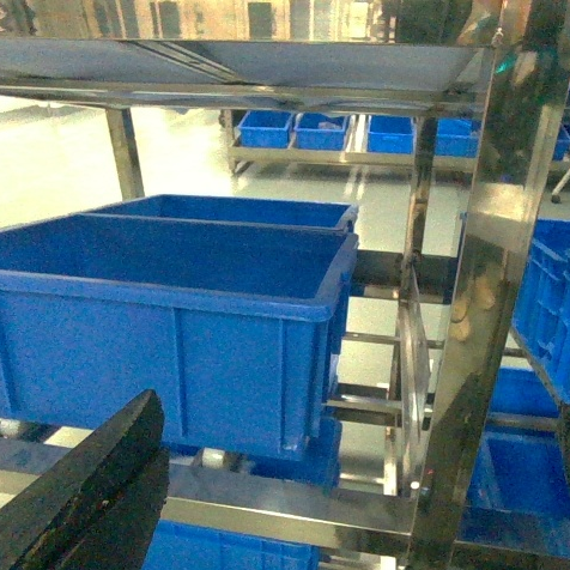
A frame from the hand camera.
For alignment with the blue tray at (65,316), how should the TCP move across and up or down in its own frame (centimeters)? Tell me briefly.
Shift 24.8cm left and 17.5cm down.
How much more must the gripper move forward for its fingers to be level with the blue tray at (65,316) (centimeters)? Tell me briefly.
The blue tray at (65,316) is 30.8cm ahead.
